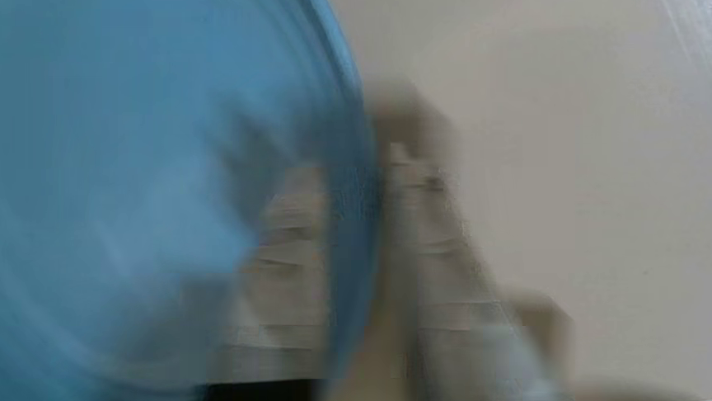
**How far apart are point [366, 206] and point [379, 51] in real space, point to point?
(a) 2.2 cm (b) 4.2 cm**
b

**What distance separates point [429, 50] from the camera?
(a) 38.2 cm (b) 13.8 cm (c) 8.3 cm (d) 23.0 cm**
b

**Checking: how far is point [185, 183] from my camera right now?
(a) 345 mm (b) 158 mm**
b

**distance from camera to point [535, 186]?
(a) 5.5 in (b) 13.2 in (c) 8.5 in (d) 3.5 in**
a

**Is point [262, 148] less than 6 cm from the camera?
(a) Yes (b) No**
b

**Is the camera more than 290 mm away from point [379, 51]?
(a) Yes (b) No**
b

